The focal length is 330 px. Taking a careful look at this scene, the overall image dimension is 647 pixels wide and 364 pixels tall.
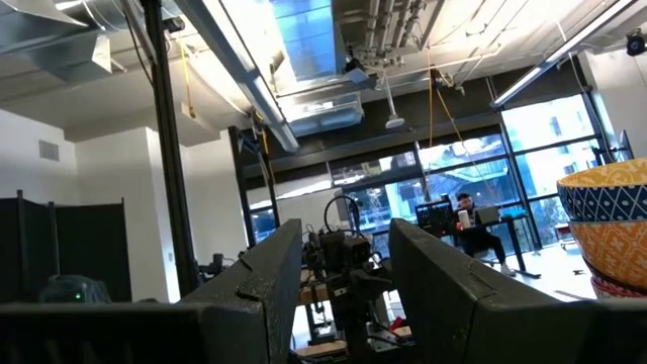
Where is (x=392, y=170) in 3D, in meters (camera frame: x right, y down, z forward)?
(0.986, -0.153, 4.653)

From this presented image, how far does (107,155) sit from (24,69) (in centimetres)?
119.9

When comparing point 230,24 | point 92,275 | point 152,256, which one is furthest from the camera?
point 152,256

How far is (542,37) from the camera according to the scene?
3.99 metres

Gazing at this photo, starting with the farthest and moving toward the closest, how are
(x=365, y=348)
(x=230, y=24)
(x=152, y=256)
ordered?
(x=152, y=256) > (x=230, y=24) > (x=365, y=348)

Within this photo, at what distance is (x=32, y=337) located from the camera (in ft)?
0.12

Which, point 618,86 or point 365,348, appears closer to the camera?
point 365,348

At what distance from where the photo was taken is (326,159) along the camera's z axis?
15.639ft

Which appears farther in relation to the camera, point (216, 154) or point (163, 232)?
point (216, 154)

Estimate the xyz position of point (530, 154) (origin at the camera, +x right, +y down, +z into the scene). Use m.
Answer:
(2.822, -0.368, 4.436)

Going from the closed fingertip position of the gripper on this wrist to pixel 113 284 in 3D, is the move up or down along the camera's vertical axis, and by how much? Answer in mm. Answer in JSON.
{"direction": "down", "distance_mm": 917}

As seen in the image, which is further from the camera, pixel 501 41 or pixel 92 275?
pixel 501 41

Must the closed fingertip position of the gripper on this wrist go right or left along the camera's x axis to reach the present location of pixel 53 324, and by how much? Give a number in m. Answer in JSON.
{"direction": "left", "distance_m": 0.040}

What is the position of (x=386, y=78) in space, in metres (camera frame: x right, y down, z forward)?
(0.800, -1.292, 4.122)

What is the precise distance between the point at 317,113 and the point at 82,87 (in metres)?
2.54

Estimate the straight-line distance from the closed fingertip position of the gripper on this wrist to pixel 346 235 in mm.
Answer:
546

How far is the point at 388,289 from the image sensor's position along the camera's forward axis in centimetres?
59.9

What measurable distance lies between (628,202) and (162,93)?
83.0 centimetres

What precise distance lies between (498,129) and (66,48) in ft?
16.00

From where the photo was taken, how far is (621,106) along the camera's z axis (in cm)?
408.9

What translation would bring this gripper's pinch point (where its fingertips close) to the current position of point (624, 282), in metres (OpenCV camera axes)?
(0.181, 0.046, 0.097)

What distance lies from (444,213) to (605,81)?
2.96m

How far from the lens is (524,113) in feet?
14.78

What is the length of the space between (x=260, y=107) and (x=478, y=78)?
3.21 meters

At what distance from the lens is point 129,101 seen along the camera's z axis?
3429 millimetres

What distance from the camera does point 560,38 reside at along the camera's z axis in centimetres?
405.6

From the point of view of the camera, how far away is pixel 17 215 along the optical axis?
2657 millimetres
